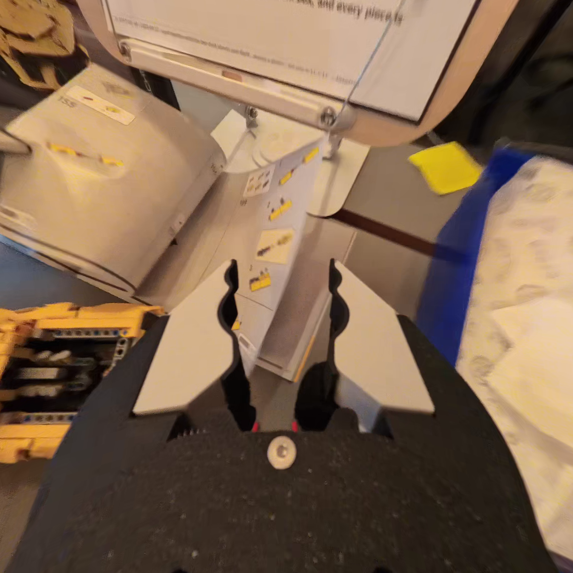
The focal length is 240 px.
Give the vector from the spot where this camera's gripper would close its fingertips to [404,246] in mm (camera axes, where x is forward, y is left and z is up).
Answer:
(139, -143, 33)

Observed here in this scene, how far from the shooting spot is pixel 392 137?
180mm

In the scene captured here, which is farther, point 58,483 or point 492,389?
point 492,389

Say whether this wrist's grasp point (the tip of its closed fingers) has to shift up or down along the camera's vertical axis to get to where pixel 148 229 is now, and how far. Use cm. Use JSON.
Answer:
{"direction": "up", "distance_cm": 4.0}

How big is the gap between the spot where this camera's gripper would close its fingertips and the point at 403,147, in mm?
327

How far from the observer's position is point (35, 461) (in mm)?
204

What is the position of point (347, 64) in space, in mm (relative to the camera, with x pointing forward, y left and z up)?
(162, -41, 150)

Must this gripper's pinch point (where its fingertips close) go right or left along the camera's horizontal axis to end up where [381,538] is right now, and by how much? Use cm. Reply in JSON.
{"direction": "right", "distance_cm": 1.6}

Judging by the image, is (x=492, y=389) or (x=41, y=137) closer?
(x=492, y=389)

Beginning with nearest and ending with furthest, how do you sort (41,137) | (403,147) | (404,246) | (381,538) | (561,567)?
1. (381,538)
2. (561,567)
3. (41,137)
4. (404,246)
5. (403,147)

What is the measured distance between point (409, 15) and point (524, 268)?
0.617 feet

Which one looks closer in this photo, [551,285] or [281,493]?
[281,493]

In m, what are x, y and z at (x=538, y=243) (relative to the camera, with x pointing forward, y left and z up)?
(0.187, -0.196, 0.033)

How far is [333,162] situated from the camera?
0.339m

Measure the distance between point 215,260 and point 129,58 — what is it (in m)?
0.189

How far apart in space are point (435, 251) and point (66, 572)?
33.1 cm

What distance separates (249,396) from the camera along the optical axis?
22.5 cm

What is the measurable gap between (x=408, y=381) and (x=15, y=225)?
0.916ft

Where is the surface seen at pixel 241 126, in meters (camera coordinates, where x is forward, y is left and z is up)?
(0.368, 0.068, 0.245)

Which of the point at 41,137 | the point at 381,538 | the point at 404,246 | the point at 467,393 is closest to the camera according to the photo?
the point at 381,538

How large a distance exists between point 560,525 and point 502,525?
0.592 ft

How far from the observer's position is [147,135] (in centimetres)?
23.4

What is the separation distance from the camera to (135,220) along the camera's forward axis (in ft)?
0.726

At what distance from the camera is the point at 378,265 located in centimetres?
28.1

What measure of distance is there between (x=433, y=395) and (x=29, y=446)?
257mm

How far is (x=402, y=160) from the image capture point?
0.345 m

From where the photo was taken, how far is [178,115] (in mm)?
261
